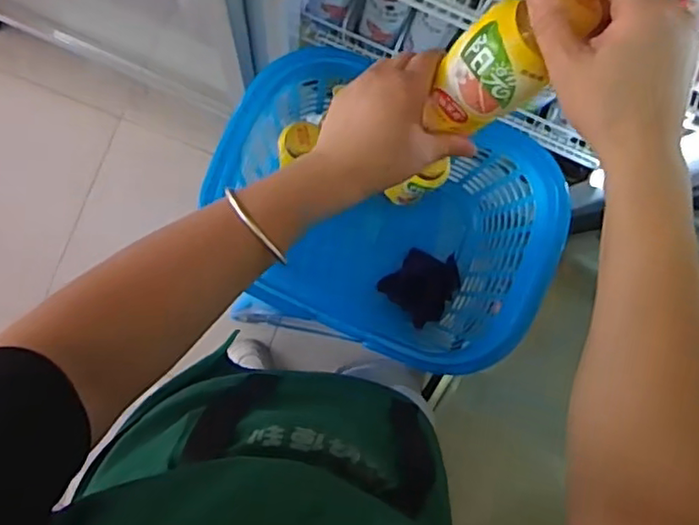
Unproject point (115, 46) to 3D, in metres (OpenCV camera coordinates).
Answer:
(-0.507, -0.469, 1.361)

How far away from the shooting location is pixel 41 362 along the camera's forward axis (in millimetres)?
333

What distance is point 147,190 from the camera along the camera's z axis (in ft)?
4.785

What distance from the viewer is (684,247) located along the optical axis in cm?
35.5

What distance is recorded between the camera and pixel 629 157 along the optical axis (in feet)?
1.150

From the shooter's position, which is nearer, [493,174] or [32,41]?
[493,174]

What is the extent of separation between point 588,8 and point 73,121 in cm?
134.8

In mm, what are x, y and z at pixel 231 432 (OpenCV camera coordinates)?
(-94, 135, 498)

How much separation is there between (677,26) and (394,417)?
0.481m

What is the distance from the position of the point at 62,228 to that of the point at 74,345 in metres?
1.258

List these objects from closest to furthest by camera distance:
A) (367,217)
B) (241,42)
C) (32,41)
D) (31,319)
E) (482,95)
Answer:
(31,319), (482,95), (241,42), (367,217), (32,41)

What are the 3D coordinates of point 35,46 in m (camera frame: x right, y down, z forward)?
(-0.714, -0.489, 1.426)

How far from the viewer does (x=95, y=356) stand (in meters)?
0.367

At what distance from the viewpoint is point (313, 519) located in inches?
12.94

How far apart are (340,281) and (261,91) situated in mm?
347

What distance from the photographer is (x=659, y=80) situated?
0.343 metres

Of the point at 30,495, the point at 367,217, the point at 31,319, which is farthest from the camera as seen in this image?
the point at 367,217

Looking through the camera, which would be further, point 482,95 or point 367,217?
point 367,217

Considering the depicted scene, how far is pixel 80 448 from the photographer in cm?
35.3

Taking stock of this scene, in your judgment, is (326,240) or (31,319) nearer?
(31,319)

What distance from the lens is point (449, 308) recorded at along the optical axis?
3.197 feet

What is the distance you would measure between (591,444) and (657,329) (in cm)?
8.1

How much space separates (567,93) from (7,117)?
1473mm
